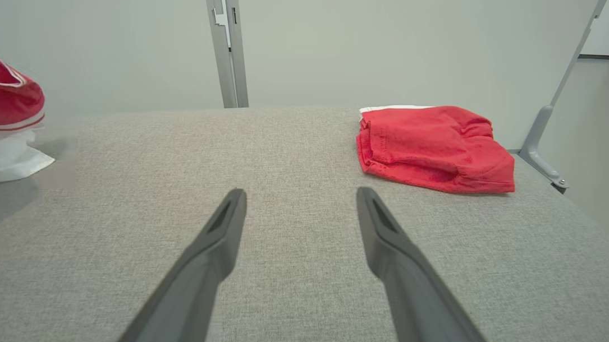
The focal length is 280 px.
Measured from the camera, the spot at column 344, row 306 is 19.9 cm away.
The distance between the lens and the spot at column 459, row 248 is 24.1 cm.
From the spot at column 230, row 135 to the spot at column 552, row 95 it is 102.5 cm.
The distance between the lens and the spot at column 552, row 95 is 88.2 cm.
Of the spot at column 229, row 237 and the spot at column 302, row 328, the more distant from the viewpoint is the spot at column 302, row 328.
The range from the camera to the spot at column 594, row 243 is 25.6 cm.
